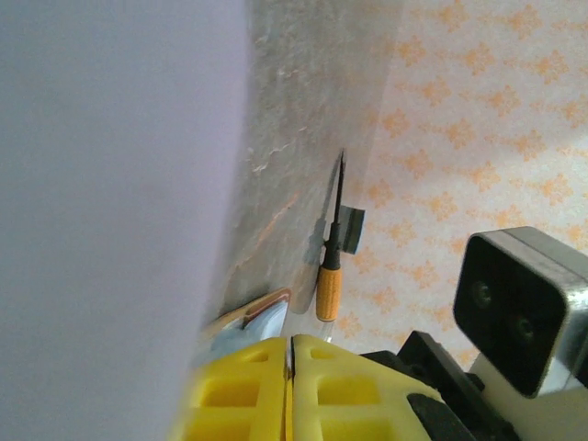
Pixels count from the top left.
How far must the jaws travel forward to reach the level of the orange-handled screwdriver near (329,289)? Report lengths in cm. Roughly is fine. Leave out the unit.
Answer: 20
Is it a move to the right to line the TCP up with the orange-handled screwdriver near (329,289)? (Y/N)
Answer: Y
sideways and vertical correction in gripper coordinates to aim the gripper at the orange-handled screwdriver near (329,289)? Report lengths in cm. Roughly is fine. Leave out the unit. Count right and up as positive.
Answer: (3, -13)
